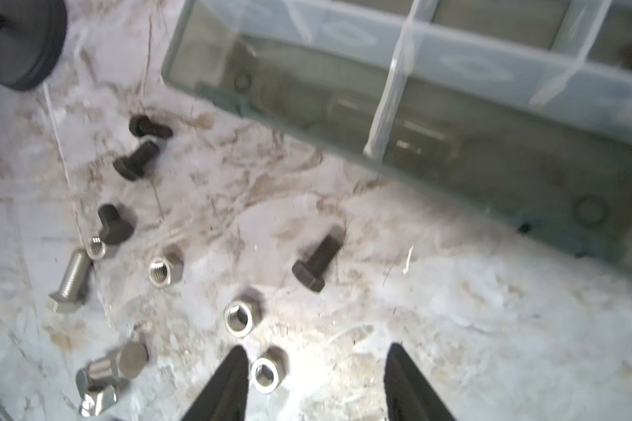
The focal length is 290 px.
The along-axis distance from the fingertips to the silver screw at pixel x=66, y=299 works out to 0.13m.
The distance from the fingertips to the black screw at pixel x=129, y=165 is 0.23m.
The sideways correction needed to align the end effector with the silver screw at pixel x=66, y=299 is 0.22m to the left.
